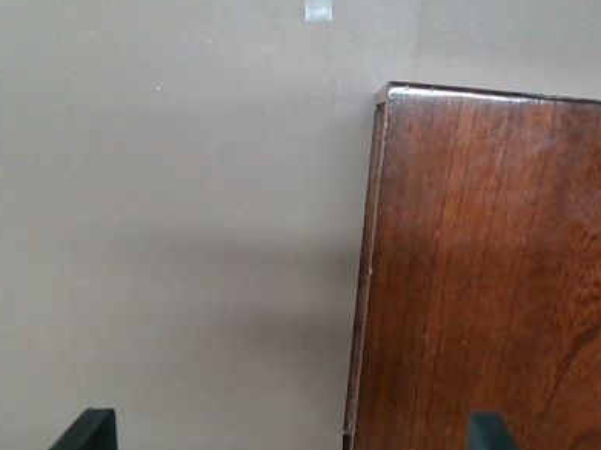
In this image, the depth of the spot at x=567, y=25 is roughly 0.52 metres.
From where the picture was taken, the box at x=571, y=295 is about 0.35 metres away.
From the box at x=571, y=295 to the spot at x=425, y=100 it is 0.15 metres.
The distance from the camera to the spot at x=295, y=398 is 0.60 metres.
